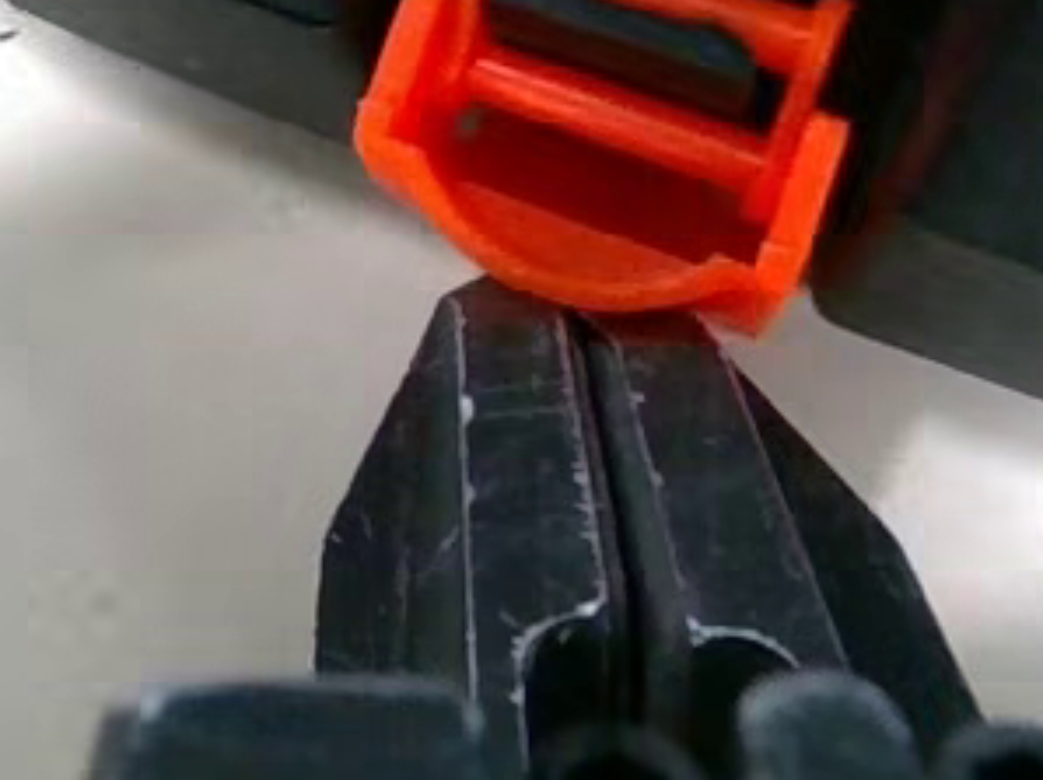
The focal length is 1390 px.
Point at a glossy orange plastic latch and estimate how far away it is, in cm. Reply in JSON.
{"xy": [635, 236], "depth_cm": 8.6}
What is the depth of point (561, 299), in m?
0.087
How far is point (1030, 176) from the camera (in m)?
0.072
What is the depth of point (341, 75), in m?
0.099
